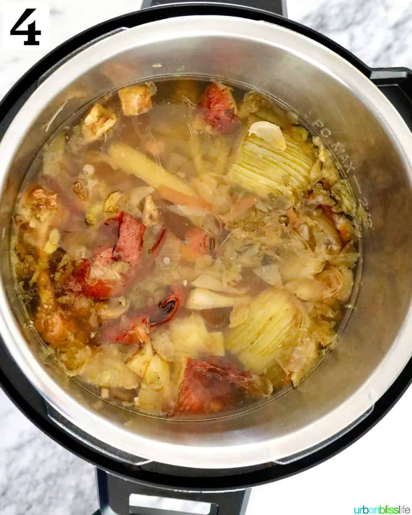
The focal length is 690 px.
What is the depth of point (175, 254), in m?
0.45
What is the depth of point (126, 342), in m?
0.44
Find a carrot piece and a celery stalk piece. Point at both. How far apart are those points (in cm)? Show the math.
Carrot piece: at (200, 240), depth ≈ 45.3 cm
Celery stalk piece: at (272, 167), depth ≈ 44.6 cm
Offset across the image ≈ 6.6 cm
Depth offset = 45.3 − 44.6 = 0.7 cm
Straight-line distance = √(offset across the image² + depth offset²) = √(6.6² + 0.7²) = 6.6 cm
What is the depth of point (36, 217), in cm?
44.0
